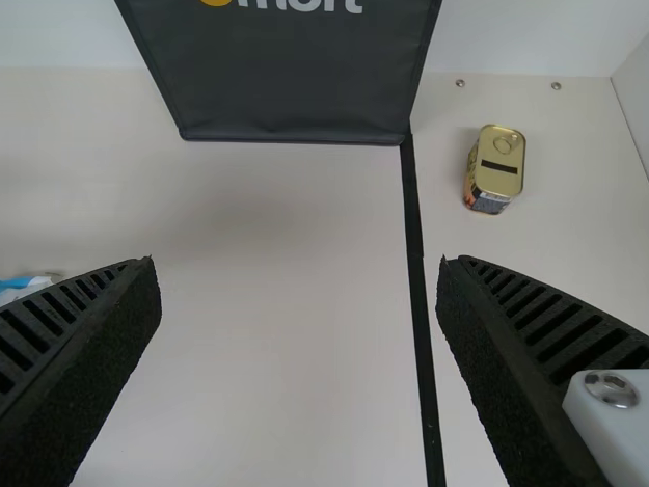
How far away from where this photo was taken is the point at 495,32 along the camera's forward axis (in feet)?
1.762

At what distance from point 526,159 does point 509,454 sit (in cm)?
53.8

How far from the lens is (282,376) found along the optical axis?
41.6 cm

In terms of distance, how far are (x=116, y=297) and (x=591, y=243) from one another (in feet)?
1.768

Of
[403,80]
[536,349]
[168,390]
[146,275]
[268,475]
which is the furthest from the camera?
[403,80]

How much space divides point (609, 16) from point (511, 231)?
0.310 m

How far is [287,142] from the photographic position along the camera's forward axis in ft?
1.762

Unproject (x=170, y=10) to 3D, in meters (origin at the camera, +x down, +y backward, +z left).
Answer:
(-0.214, -0.373, 0.142)

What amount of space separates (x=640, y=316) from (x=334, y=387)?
13.78 inches

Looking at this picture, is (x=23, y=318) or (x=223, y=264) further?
(x=223, y=264)

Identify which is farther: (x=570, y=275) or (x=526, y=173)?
(x=526, y=173)

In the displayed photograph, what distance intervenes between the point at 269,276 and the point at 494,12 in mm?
436

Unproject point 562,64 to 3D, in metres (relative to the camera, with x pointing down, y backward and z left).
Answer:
(-0.259, -0.581, -0.345)

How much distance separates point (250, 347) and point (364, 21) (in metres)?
0.342

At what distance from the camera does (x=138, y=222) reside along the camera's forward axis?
48.7 centimetres

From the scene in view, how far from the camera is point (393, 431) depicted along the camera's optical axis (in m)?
0.395

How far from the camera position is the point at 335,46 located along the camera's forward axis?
0.407 m

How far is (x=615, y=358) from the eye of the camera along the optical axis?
7.0 centimetres

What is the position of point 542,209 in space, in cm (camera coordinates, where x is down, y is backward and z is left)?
(-4.3, -50.2, -27.1)

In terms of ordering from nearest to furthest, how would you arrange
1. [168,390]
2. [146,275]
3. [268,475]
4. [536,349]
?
[536,349] < [146,275] < [268,475] < [168,390]

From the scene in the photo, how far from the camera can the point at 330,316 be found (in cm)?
44.2

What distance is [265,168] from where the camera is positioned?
521 millimetres
